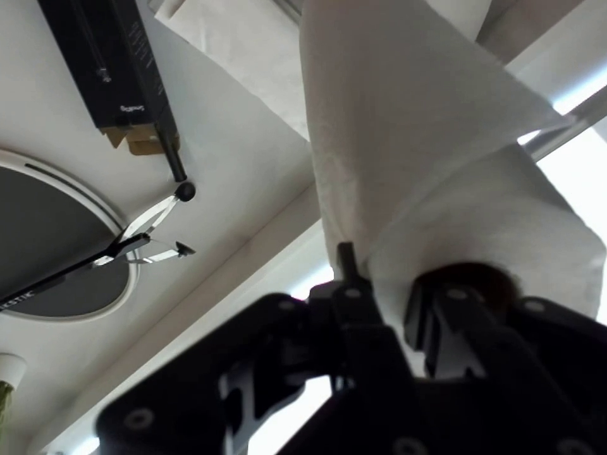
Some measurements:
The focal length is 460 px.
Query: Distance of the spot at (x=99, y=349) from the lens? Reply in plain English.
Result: 1.140 m.
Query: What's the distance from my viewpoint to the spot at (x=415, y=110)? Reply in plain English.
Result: Roughly 0.160 m.
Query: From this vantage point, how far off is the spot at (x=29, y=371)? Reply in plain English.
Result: Depth: 1.208 m.
